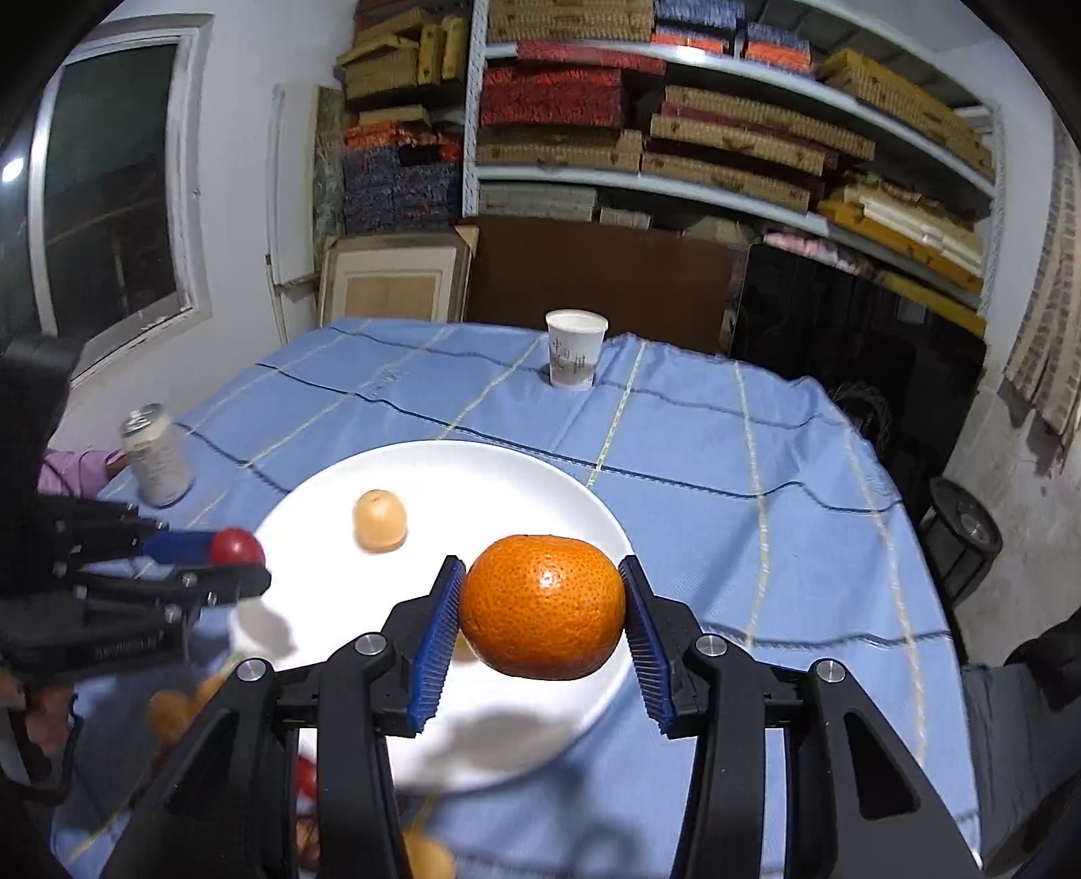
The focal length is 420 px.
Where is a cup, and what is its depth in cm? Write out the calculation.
Location: (575, 334)
Edge pixels: (548, 350), (600, 350)
Apparent size = 600 - 548 = 52 px
Real size ≈ 6.0 cm
Distance from the camera = focal length * real size / apparent size = 420 * 6.0 / 52 = 48.5 cm
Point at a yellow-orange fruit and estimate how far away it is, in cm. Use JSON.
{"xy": [542, 606], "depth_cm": 9.2}
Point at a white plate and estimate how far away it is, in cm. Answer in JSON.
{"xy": [467, 495], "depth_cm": 32.0}
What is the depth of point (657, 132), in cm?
90.4
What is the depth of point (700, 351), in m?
1.225
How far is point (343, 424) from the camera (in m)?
0.414
